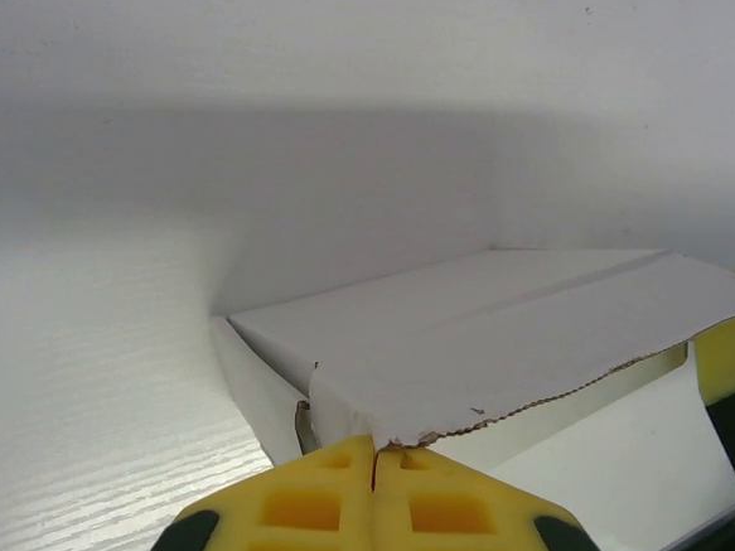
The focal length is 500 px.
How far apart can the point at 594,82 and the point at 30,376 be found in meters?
0.322

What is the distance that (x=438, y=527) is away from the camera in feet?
0.235

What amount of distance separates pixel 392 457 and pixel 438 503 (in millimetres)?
13

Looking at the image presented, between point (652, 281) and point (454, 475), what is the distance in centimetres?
10.3

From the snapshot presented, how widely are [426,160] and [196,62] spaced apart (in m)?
0.112

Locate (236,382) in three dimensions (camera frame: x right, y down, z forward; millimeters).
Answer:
(-49, 40, 186)

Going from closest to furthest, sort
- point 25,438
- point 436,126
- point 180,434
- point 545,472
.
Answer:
point 25,438 < point 180,434 < point 436,126 < point 545,472

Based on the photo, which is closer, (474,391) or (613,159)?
(474,391)

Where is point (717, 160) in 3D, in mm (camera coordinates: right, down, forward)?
(257, -84, 357)

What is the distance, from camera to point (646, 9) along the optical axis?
0.314 m

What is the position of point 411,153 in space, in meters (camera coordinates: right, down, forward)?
(0.022, -0.059, 0.241)

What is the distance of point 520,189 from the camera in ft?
0.894

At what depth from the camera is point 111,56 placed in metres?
0.182

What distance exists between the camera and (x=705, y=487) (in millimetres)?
364

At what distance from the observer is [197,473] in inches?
7.92

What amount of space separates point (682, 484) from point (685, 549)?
0.048 meters

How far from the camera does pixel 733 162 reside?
1.198 ft

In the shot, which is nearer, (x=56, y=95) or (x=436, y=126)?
(x=56, y=95)

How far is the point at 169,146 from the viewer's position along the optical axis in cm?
19.2

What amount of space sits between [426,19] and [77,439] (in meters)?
0.238

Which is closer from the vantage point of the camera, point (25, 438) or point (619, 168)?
point (25, 438)

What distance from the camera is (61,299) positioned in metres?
0.178

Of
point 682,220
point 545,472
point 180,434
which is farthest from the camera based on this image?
point 682,220
